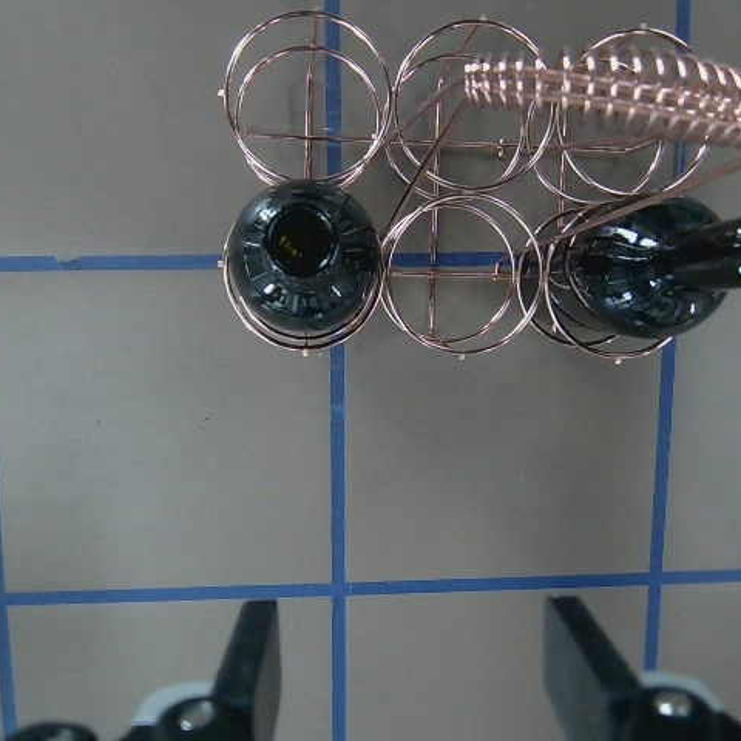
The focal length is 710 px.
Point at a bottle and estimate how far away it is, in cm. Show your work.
Position in the image: (656, 269)
Endpoints: (659, 204), (705, 317)
Span in pixels = √((705 − 659)² + (317 − 204)²) = 122 px
Real span ≈ 5.7 cm
Depth = focal length × real span / span in pixels = 710 × 5.7 / 122 = 33.2 cm
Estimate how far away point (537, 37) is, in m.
0.481
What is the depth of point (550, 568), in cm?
53.4
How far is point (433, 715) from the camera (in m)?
0.545
